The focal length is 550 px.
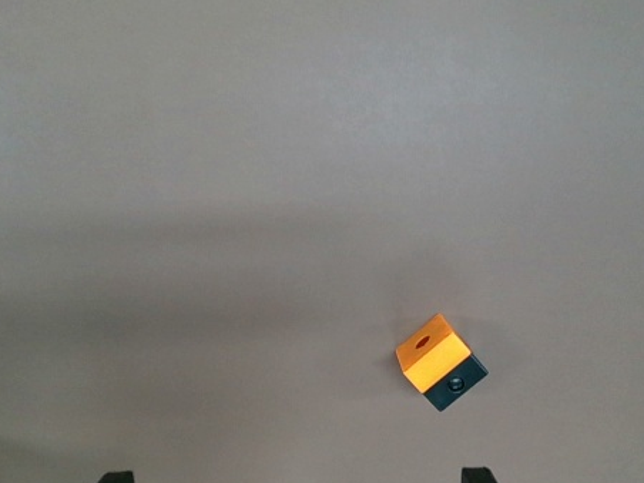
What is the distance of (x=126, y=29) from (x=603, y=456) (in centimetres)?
77.3

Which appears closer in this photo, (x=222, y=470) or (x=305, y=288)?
(x=305, y=288)

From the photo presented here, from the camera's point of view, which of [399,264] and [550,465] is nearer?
[399,264]

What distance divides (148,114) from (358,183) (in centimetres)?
24.5

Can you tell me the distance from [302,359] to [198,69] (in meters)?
0.354

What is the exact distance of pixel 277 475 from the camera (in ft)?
2.288

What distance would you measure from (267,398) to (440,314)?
23.9 cm

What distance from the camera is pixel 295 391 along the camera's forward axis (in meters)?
0.677

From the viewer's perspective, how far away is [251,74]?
2.017ft

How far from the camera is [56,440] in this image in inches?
27.18

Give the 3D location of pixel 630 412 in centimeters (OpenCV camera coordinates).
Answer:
(39.5, 21.9, 67.9)

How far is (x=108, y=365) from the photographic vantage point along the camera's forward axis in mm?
673

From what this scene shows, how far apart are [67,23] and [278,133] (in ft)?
0.824

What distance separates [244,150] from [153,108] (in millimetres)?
109

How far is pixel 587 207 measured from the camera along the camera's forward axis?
636mm

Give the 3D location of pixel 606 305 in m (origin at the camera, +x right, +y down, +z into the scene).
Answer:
(0.346, 0.078, 0.656)

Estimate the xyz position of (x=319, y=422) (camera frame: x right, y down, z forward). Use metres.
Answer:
(-0.003, 0.229, 0.684)

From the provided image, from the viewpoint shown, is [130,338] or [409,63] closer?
[409,63]

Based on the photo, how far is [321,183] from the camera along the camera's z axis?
0.634 m

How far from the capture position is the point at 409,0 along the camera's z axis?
600 millimetres

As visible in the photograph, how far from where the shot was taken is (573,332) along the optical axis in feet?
2.170
